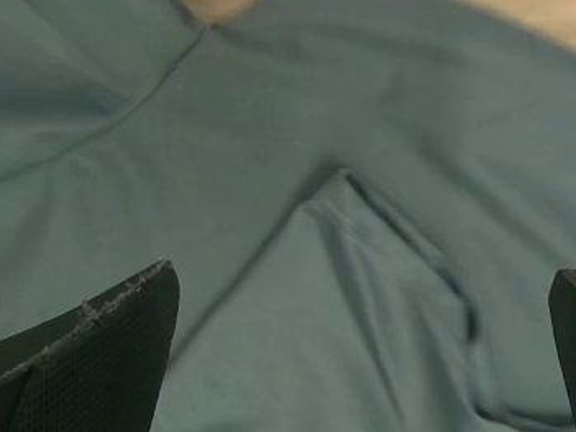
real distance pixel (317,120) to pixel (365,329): 9.6 cm
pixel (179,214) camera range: 28.3 cm
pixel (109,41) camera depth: 27.1 cm
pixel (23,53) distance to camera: 27.2 cm
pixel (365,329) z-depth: 29.2 cm
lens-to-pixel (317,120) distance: 27.5 cm
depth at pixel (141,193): 28.2 cm
